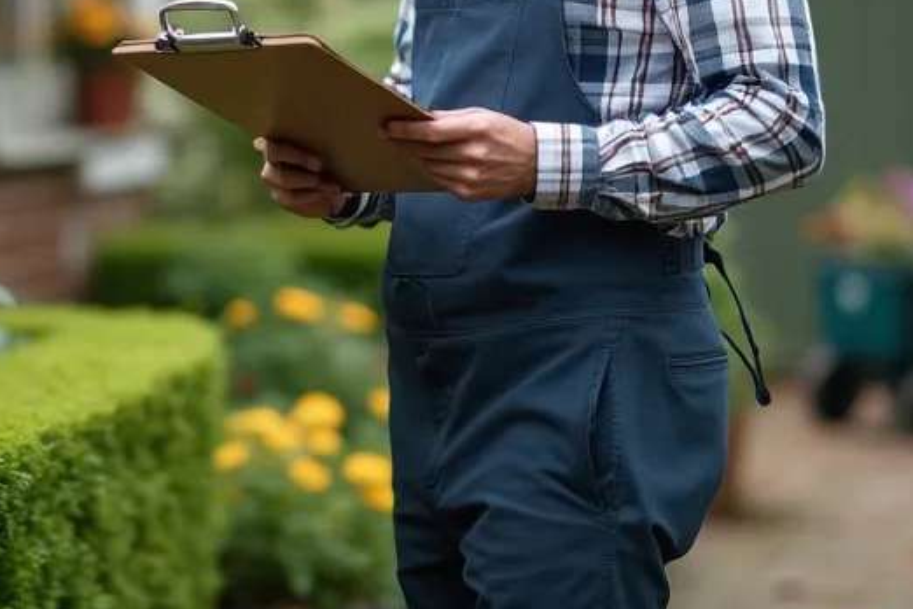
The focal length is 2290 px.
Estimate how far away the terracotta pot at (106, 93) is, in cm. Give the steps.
Edge pixels: (107, 63), (107, 131)
True span ≈ 22.1 cm
Span in pixels = 131 − 63 = 68 px
Distance = focal length × true span ÷ span in pixels = 2290 × 22.1 ÷ 68 = 744.2 cm
